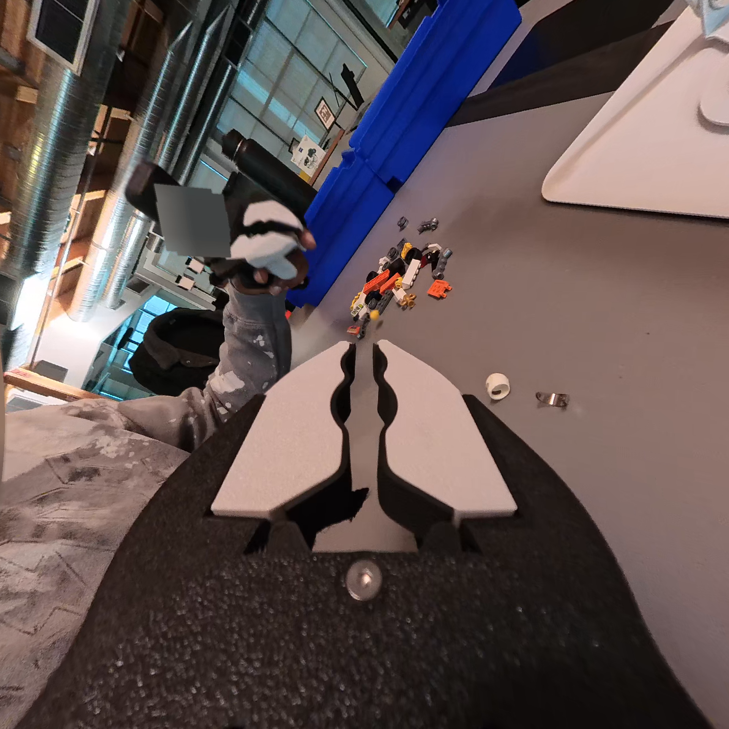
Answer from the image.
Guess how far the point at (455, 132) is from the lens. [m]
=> 0.462 meters
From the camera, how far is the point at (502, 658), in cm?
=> 4.2 centimeters
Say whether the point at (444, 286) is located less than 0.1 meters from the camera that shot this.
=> no
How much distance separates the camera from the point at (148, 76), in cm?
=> 419.8 centimeters
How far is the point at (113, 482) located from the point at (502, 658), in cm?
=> 40.5 centimeters
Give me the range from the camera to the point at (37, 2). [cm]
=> 219.9 centimeters
